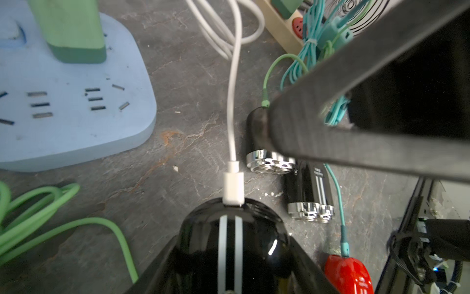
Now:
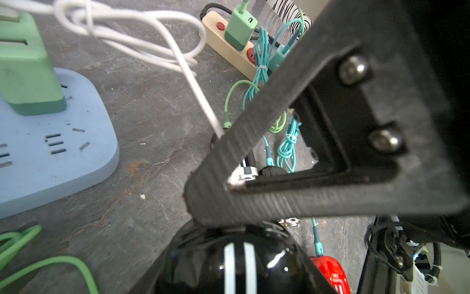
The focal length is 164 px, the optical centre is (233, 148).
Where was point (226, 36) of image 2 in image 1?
[273, 0]
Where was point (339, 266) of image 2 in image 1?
[365, 270]
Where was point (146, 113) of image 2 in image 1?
[182, 79]
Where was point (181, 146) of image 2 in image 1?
[215, 120]
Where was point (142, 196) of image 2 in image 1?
[175, 168]
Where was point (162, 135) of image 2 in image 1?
[197, 106]
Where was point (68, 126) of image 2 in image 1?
[108, 81]
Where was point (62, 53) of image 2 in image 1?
out of view
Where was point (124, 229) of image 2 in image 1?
[157, 200]
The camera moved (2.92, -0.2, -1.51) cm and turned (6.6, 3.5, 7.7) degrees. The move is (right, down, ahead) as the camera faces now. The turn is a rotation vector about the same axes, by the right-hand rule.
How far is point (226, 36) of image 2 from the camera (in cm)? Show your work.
Match in image 1: (273, 0)
Lens distortion: small, but non-square pixels can throw off triangulation
Estimated depth ≈ 29.0 cm
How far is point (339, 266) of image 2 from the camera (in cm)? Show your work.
Match in image 1: (365, 270)
Lens distortion: small, but non-square pixels can throw off triangulation
Estimated depth ≈ 19.0 cm
